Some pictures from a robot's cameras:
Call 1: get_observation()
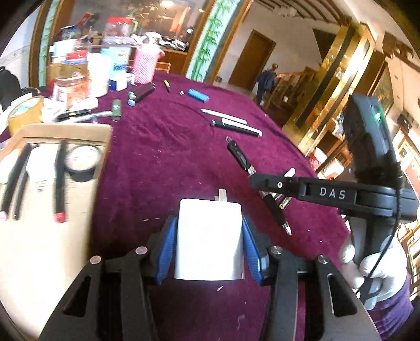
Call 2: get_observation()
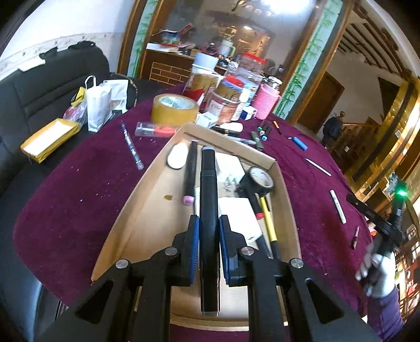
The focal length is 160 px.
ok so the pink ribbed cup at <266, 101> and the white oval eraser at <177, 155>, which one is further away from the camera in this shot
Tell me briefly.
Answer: My answer is the pink ribbed cup.
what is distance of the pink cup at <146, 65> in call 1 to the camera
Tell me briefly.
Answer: Approximately 16 inches.
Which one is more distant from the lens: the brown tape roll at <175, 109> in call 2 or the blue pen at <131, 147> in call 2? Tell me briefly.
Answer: The brown tape roll is more distant.
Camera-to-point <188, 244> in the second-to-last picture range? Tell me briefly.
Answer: That's 4 inches.
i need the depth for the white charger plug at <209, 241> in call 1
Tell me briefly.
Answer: I'd say 4 inches.
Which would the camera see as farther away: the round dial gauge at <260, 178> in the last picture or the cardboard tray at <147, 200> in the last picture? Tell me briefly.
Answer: The more distant is the round dial gauge.
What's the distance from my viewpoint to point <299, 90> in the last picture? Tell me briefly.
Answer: Roughly 46 inches.
